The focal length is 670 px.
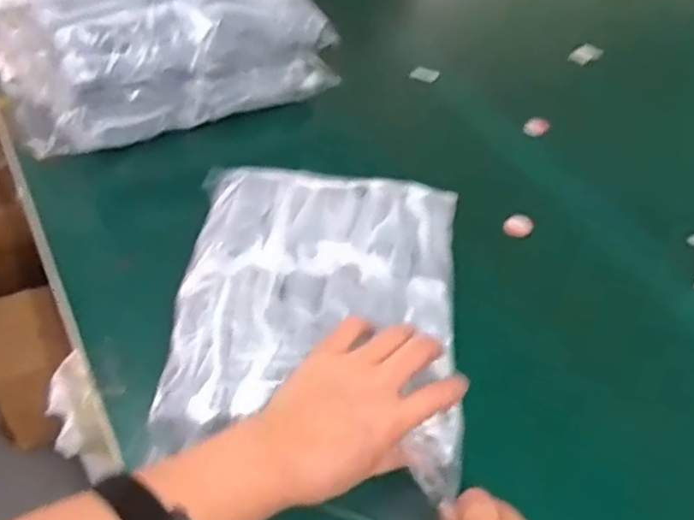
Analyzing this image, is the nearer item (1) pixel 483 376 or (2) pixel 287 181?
(2) pixel 287 181

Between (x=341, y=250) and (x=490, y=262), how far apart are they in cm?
25.3

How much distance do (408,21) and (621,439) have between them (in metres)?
0.839

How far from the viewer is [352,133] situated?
0.798m

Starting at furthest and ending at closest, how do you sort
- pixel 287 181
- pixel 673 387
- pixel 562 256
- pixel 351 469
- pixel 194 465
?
pixel 562 256
pixel 673 387
pixel 287 181
pixel 351 469
pixel 194 465

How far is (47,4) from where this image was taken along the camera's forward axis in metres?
0.614

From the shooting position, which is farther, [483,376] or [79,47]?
[483,376]

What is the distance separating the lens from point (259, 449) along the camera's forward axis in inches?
15.12

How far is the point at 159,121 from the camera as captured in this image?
0.676 meters

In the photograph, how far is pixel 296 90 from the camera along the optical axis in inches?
29.20

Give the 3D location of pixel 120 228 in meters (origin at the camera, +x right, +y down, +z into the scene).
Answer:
(-0.243, -0.033, 0.717)

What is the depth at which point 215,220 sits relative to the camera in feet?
1.738

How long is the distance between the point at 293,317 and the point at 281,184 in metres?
0.146

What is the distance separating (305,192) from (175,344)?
0.181 m

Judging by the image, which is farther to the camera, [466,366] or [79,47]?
[466,366]

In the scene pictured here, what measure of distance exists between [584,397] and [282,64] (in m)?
0.456

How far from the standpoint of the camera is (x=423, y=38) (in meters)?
1.141

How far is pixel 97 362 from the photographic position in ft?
1.650

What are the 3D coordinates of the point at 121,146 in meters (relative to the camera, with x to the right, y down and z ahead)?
(-0.227, -0.114, 0.676)

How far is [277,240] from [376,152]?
1.011 feet

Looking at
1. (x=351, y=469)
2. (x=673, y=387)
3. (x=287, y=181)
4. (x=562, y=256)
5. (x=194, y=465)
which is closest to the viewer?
(x=194, y=465)

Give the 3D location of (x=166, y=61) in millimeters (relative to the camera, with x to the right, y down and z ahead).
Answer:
(-170, -186, 633)

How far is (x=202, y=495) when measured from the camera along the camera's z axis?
0.348 m
